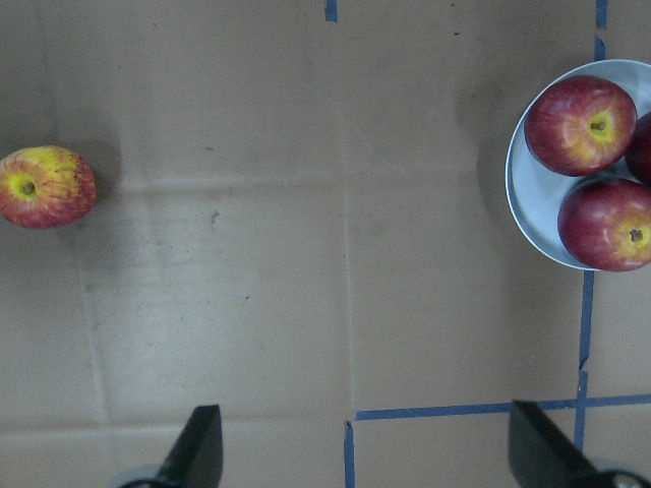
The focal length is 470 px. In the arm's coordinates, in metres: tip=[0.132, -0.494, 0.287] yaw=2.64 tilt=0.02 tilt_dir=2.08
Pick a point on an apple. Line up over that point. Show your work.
Apple: at (48, 190)
Where the gripper would land: (336, 272)
Error right in the image ≈ -0.222 m
Error up in the image ≈ 0.081 m
Image right, in the arm's axes = (cos(yaw), sin(yaw)) = (cos(2.64), sin(2.64)) = (-0.877, 0.481)
Image up, in the arm's axes = (-sin(yaw), cos(yaw)) = (-0.481, -0.877)
Move = error right * image right + error up * image up = -0.222 * (-0.877, 0.481) + 0.081 * (-0.481, -0.877) = (0.156, -0.178) m
Goal = tip + move = (0.132, -0.494) + (0.156, -0.178) = (0.288, -0.672) m
Distance to move = sqrt(0.156^2 + (-0.178)^2) = 0.237 m
Lined up before moving (within 0.02 m)? 0.237 >= 0.02, so no
